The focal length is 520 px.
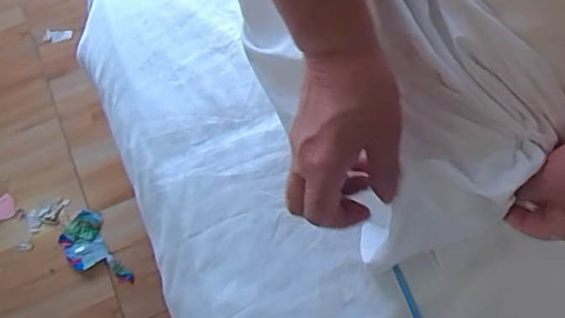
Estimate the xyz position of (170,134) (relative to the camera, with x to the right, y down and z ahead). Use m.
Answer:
(-0.107, -0.025, 0.515)

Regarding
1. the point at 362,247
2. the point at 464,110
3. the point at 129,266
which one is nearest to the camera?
the point at 464,110

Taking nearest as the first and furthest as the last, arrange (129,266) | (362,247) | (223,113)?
(362,247) < (223,113) < (129,266)

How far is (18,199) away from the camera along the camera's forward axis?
107.9cm

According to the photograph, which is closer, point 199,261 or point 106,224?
point 199,261

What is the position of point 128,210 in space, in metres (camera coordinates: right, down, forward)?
(-0.302, 0.099, 1.066)

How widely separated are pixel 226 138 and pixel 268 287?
0.471ft

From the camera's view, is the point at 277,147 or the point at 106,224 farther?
the point at 106,224

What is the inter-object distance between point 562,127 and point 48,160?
0.99 m

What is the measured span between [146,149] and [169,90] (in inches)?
2.45

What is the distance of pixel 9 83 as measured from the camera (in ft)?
3.69

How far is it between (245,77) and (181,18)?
91 mm

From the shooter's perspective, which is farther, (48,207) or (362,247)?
(48,207)

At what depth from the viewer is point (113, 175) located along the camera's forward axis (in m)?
1.09

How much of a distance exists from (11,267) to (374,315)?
2.787 feet

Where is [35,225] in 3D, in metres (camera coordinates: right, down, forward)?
(-0.481, 0.127, 1.071)

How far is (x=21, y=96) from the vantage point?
1106 millimetres

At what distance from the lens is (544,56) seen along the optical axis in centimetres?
33.5

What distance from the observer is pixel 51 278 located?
41.86 inches

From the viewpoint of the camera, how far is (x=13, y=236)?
106.9 cm

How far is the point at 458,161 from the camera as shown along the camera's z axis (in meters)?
0.37

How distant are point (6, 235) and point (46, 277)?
0.12m

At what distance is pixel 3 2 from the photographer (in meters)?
1.16
